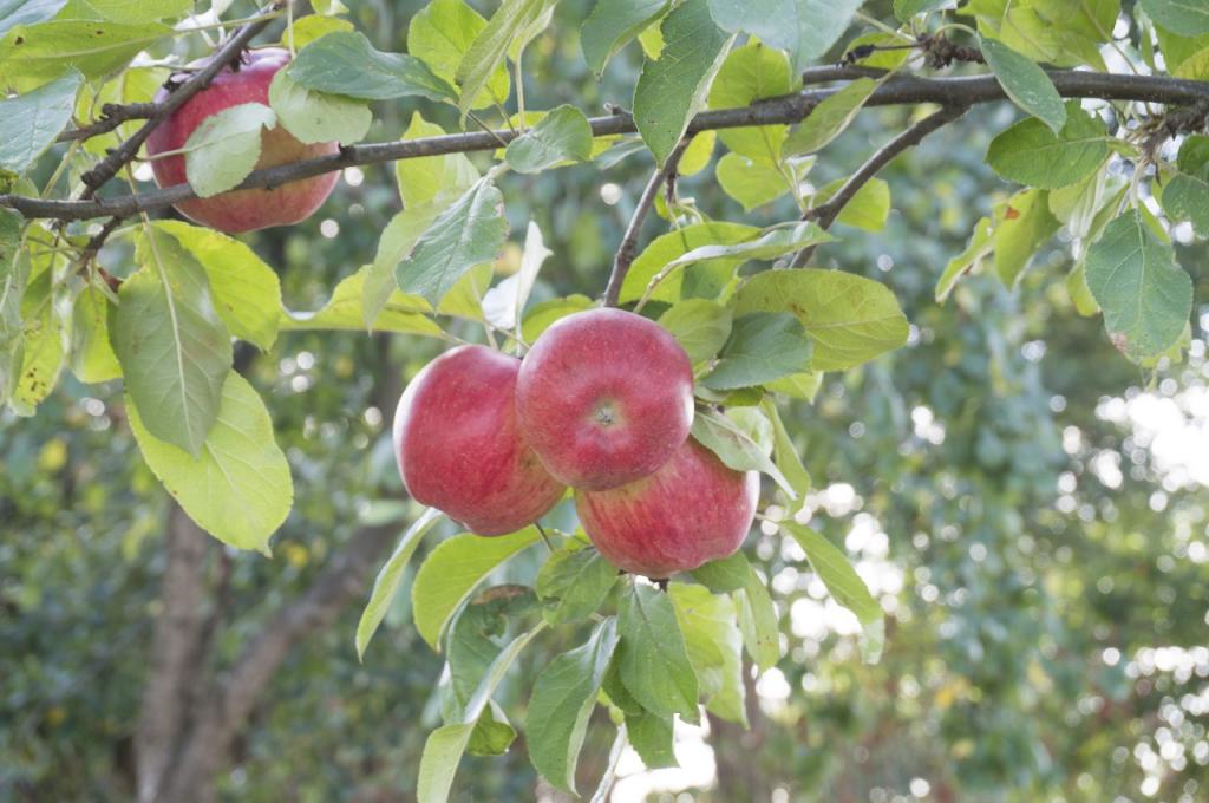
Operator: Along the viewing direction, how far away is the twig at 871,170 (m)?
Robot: 0.772
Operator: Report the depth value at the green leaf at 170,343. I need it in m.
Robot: 0.739
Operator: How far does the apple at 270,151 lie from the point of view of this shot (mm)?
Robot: 740
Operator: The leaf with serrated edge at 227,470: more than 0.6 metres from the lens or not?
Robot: Yes
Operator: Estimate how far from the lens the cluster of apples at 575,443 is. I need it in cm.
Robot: 68.4
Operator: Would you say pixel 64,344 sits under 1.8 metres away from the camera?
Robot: Yes
